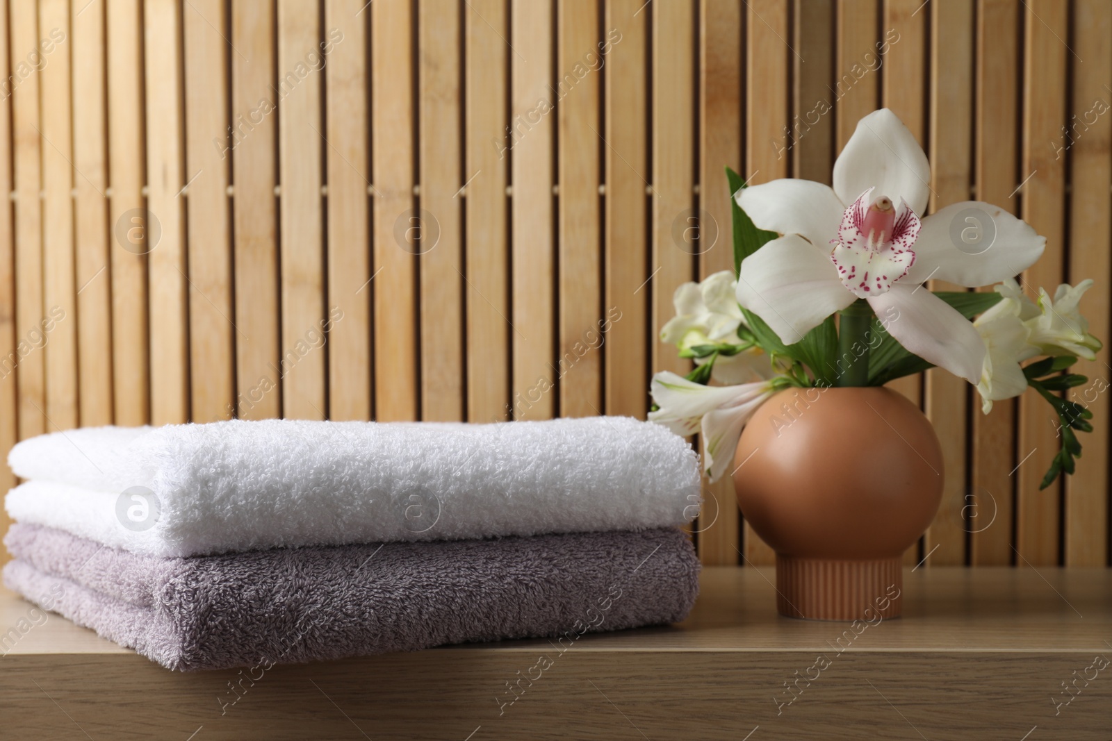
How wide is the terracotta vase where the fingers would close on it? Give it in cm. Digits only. 9.9
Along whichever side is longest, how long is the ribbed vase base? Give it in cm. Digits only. 6.2
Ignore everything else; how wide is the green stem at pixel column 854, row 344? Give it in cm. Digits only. 1.5
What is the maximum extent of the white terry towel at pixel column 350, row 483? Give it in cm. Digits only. 31.0
